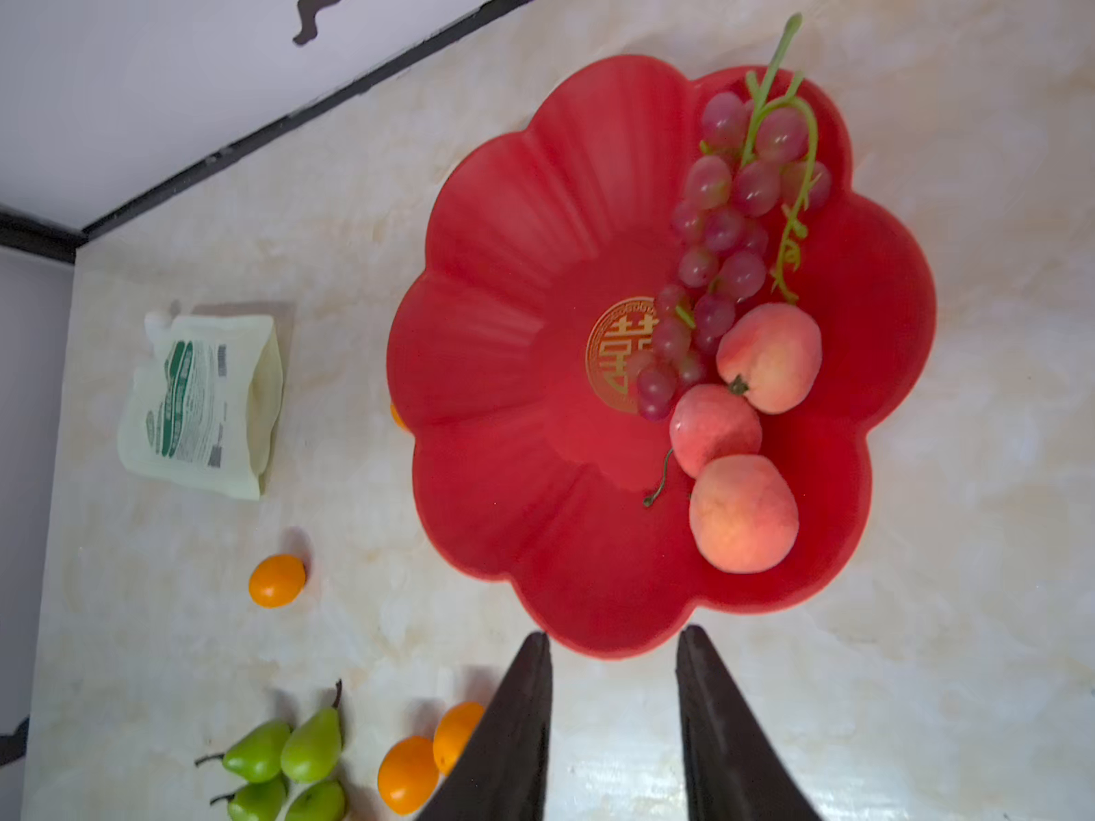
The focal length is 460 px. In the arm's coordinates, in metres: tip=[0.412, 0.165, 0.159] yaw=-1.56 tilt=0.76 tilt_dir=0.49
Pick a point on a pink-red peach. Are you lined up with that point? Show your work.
Pink-red peach: at (715, 425)
Going straight down, the gripper lands at: (709, 571)
Error right in the image: about 0.005 m
Error up in the image: about 0.055 m
Image right, in the arm's axes = (cos(yaw), sin(yaw)) = (cos(-1.56), sin(-1.56)) = (0.011, -1.000)
Image up, in the arm's axes = (-sin(yaw), cos(yaw)) = (1.000, 0.011)
Move = error right * image right + error up * image up = 0.005 * (0.011, -1.000) + 0.055 * (1.000, 0.011) = (0.055, -0.004) m
New position = tip + move = (0.412, 0.165) + (0.055, -0.004) = (0.467, 0.161) m
Length of the move = sqrt(0.055^2 + (-0.004)^2) = 0.055 m
Lined up (within 0.02 m)? 0.055 >= 0.02, so no
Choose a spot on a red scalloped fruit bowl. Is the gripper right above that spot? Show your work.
Red scalloped fruit bowl: at (537, 466)
Going straight down, the gripper lands at: (709, 571)
Error right in the image: about -0.101 m
Error up in the image: about 0.042 m
Image right, in the arm's axes = (cos(yaw), sin(yaw)) = (cos(-1.56), sin(-1.56)) = (0.011, -1.000)
Image up, in the arm's axes = (-sin(yaw), cos(yaw)) = (1.000, 0.011)
Move = error right * image right + error up * image up = -0.101 * (0.011, -1.000) + 0.042 * (1.000, 0.011) = (0.041, 0.101) m
New position = tip + move = (0.412, 0.165) + (0.041, 0.101) = (0.453, 0.266) m
Length of the move = sqrt(0.041^2 + 0.101^2) = 0.109 m
Lined up (within 0.02 m)? 0.109 >= 0.02, so no
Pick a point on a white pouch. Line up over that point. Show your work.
White pouch: at (200, 414)
Going straight down, the gripper lands at: (709, 571)
Error right in the image: about -0.423 m
Error up in the image: about 0.087 m
Image right, in the arm's axes = (cos(yaw), sin(yaw)) = (cos(-1.56), sin(-1.56)) = (0.011, -1.000)
Image up, in the arm's axes = (-sin(yaw), cos(yaw)) = (1.000, 0.011)
Move = error right * image right + error up * image up = -0.423 * (0.011, -1.000) + 0.087 * (1.000, 0.011) = (0.082, 0.424) m
New position = tip + move = (0.412, 0.165) + (0.082, 0.424) = (0.494, 0.589) m
Length of the move = sqrt(0.082^2 + 0.424^2) = 0.432 m
Lined up to begin with (within 0.02 m)? 0.432 >= 0.02, so no
